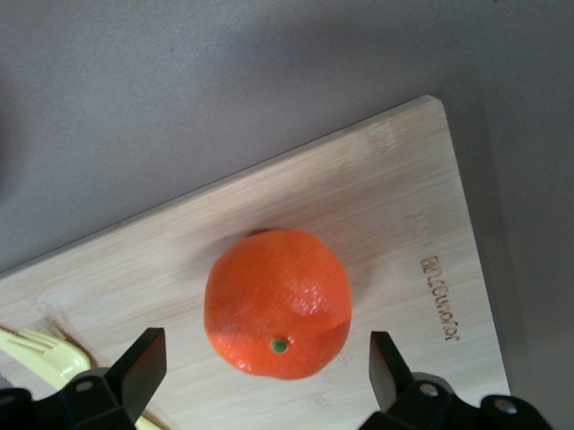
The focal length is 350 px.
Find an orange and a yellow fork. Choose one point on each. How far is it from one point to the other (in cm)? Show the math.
Orange: pixel (279, 301), depth ≈ 14.6 cm
Yellow fork: pixel (36, 352), depth ≈ 23.0 cm
Difference across the image ≈ 17.3 cm
Depth difference = 23.0 - 14.6 = 8.4 cm
Distance = sqrt(difference across the image^2 + depth difference^2) = sqrt(17.3^2 + 8.4^2) = 19.2 cm
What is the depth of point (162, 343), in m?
0.15
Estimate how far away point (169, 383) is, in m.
0.25
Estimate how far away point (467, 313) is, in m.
0.22
